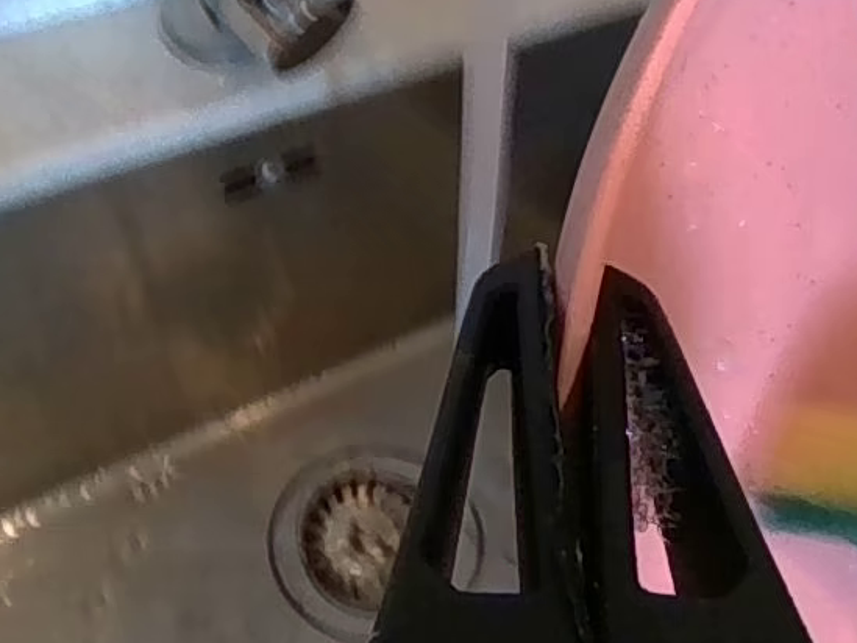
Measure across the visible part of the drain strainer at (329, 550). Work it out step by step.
True size ≈ 9.9 cm
Edges: (308, 619), (361, 451)
Apparent size = sqrt((361 - 308)^2 + (619 - 451)^2) = 176 px
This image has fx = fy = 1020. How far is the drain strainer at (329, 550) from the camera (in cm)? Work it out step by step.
Distance = focal length * true size / apparent size = 1020 * 9.9 / 176 = 57.4 cm
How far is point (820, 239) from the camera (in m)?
0.163
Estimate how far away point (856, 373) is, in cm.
17.6
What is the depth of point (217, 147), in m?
0.441
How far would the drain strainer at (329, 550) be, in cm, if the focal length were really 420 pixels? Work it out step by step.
Distance = focal length * true size / apparent size = 420 * 9.9 / 176 = 23.6 cm
